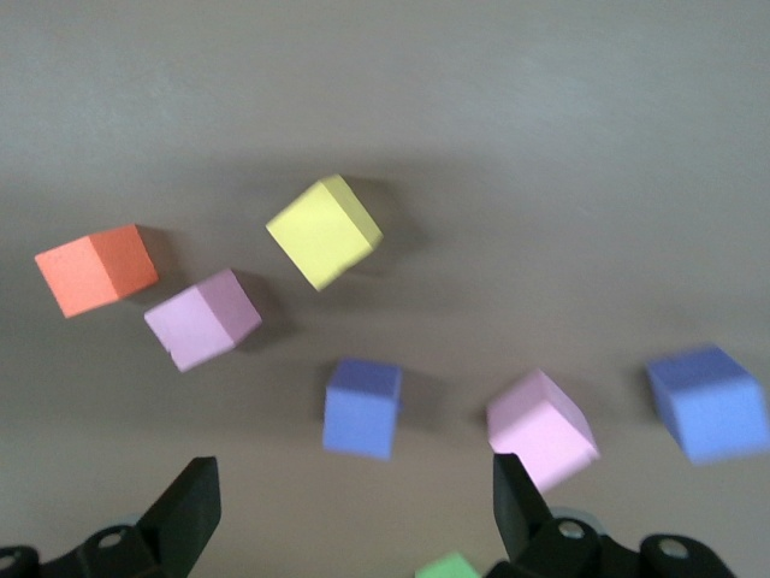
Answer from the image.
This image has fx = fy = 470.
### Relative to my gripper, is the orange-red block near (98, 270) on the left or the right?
left

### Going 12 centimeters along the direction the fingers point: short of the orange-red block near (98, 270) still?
yes

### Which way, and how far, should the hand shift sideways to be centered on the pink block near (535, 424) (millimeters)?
Should be 132 millimeters right.

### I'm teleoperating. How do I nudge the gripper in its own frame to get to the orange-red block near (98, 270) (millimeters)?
Go 235 millimeters left, 50 millimeters up and 241 millimeters forward.

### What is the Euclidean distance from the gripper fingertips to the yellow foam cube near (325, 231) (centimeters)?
Something like 21.7 centimeters.

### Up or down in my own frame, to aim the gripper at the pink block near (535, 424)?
In the gripper's own frame, pointing straight at the pink block near (535, 424) requires the gripper to move down.

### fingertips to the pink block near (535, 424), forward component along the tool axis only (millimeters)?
203 millimeters.

